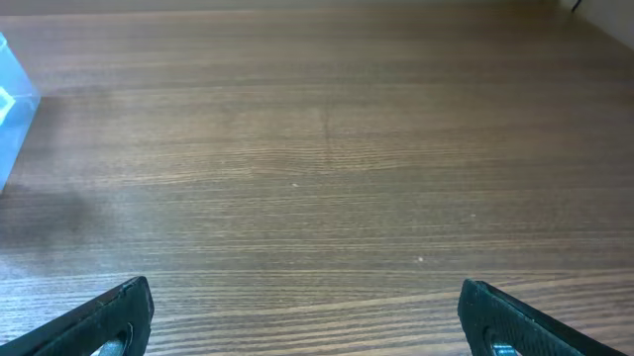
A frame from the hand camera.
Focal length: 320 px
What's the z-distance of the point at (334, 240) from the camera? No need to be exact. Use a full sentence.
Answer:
The point at (334, 240) appears at a camera distance of 25 cm.
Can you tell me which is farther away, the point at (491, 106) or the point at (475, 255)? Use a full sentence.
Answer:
Seen from the camera, of the point at (491, 106) and the point at (475, 255) the further one is the point at (491, 106).
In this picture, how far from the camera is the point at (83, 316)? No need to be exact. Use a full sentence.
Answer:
As far as I can tell, the point at (83, 316) is 7 cm from the camera.
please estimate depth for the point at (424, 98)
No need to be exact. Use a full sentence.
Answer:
The point at (424, 98) has a depth from the camera of 38 cm.
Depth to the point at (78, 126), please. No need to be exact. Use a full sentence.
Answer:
The estimated depth of the point at (78, 126) from the camera is 33 cm.
